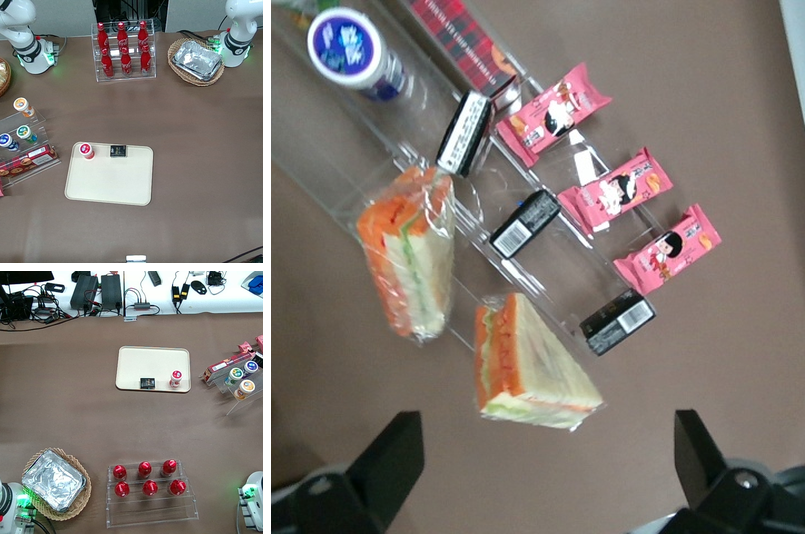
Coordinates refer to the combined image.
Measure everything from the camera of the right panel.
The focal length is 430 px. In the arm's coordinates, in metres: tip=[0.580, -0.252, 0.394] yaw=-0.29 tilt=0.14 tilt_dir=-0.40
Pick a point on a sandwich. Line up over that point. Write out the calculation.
Sandwich: at (529, 369)
Going straight down, the gripper lands at: (529, 265)
Error right in the image ~ -0.006 m
Error up in the image ~ -0.046 m
Image right, in the arm's axes = (cos(yaw), sin(yaw)) = (cos(-0.29), sin(-0.29)) = (0.958, -0.286)
Image up, in the arm's axes = (-sin(yaw), cos(yaw)) = (0.286, 0.958)
Move = error right * image right + error up * image up = -0.006 * (0.958, -0.286) + (-0.046) * (0.286, 0.958) = (-0.019, -0.042) m
Target = tip + move = (0.580, -0.252) + (-0.019, -0.042) = (0.561, -0.294) m
Distance to move = sqrt((-0.019)**2 + (-0.042)**2) = 0.046 m
Lined up before the move (within 0.02 m)? 0.046 >= 0.02, so no
